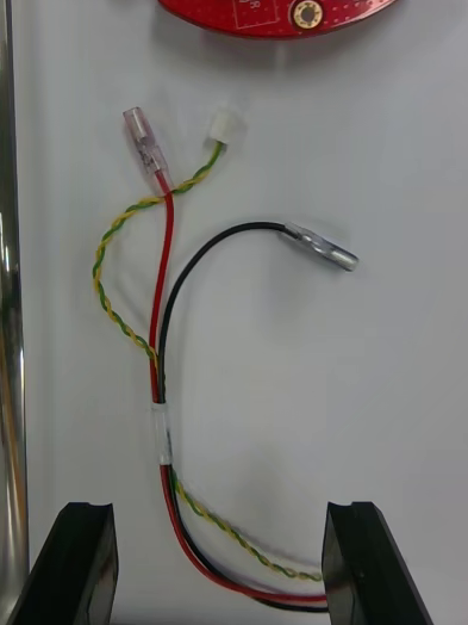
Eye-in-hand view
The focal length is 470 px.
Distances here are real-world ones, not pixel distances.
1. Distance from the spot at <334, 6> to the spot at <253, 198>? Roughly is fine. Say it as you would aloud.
five centimetres
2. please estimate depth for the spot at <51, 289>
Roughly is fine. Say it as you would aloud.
fourteen centimetres
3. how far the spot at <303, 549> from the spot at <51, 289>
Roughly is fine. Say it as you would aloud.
twelve centimetres
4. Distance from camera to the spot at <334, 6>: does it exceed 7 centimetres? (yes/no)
yes
